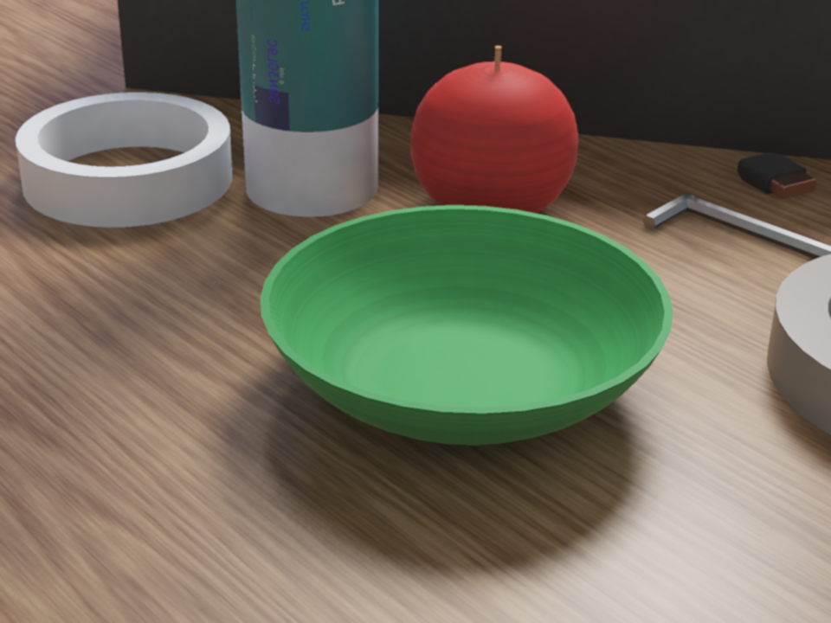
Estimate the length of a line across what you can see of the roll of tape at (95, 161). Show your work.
Actual span ≈ 9.2 cm
Endpoints: (20, 168), (230, 151)
Apparent span = √((230 − 20)² + (168 − 151)²) = 211 px
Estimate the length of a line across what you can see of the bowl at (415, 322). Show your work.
Actual span ≈ 13.6 cm
Endpoints: (262, 318), (670, 331)
Apparent span = √((670 − 262)² + (331 − 318)²) = 408 px
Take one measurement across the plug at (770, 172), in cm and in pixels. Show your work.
Actual span ≈ 3.6 cm
Endpoints: (738, 164), (814, 185)
Apparent span = √((814 − 738)² + (185 − 164)²) = 79 px
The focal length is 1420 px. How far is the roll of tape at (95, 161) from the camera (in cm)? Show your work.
Distance from the camera = focal length × actual span ÷ apparent span = 1420 × 9.2 ÷ 211 = 61.9 cm
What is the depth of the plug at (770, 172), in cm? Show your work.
Distance from the camera = focal length × actual span ÷ apparent span = 1420 × 3.6 ÷ 79 = 64.7 cm
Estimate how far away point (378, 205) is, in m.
0.633
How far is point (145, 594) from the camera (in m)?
0.412
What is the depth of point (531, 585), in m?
0.417
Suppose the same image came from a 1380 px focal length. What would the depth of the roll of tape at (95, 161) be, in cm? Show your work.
Distance from the camera = focal length × actual span ÷ apparent span = 1380 × 9.2 ÷ 211 = 60.2 cm
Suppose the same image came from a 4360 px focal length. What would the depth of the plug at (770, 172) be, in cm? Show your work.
Distance from the camera = focal length × actual span ÷ apparent span = 4360 × 3.6 ÷ 79 = 198.7 cm
